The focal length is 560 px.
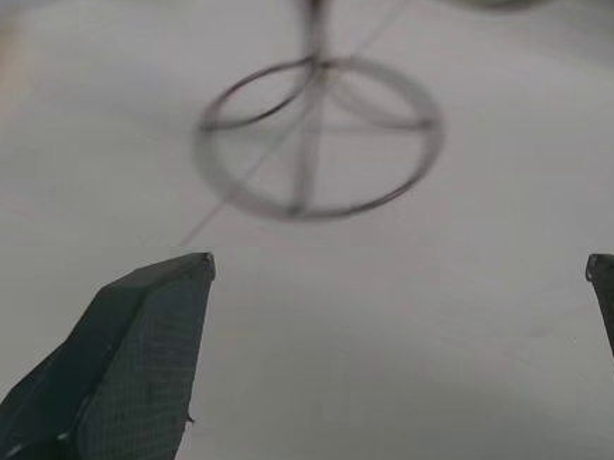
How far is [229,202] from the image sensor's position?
13.30 inches

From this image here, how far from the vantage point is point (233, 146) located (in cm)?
37.0

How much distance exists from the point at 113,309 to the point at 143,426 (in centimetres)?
1.5

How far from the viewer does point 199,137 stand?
1.238 ft

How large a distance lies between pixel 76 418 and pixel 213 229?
26.8 cm

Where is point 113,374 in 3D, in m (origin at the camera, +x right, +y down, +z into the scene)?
(-0.022, 0.017, 0.065)

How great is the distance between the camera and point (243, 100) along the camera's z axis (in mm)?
397

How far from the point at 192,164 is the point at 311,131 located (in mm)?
80

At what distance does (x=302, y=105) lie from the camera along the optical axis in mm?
389

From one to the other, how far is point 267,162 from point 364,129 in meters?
0.069

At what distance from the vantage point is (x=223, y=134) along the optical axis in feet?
1.235

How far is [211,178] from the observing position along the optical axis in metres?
0.353

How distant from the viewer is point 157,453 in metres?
0.076

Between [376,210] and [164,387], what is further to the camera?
[376,210]

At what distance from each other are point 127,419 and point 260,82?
1.198 feet

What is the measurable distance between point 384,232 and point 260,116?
0.434 ft

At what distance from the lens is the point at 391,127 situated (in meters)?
0.368

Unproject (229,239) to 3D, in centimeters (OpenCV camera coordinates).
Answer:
(-4.3, 0.5, 31.9)

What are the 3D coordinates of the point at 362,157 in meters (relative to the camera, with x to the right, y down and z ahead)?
(0.035, -0.046, 0.351)
